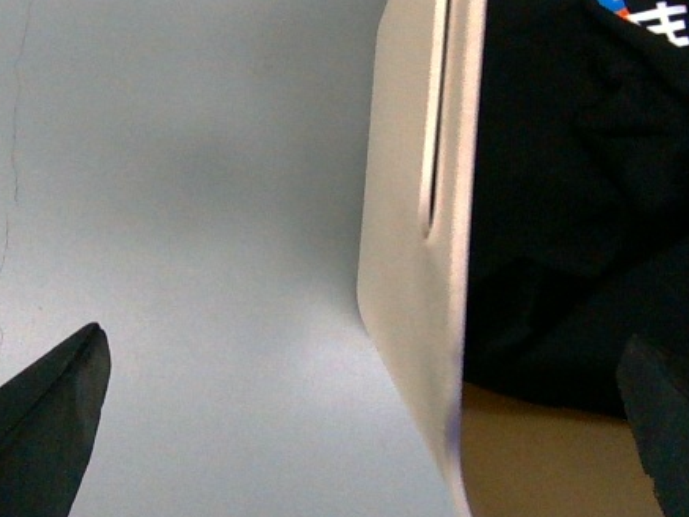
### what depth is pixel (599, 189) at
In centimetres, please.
I'd say 31.4 cm.

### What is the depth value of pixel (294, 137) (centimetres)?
Looks like 34.7 cm.

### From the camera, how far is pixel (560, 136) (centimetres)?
Approximately 31.2 cm.

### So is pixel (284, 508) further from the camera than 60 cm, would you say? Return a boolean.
False

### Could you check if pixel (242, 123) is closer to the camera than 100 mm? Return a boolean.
False

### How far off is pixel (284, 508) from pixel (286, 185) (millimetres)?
approx 178 mm

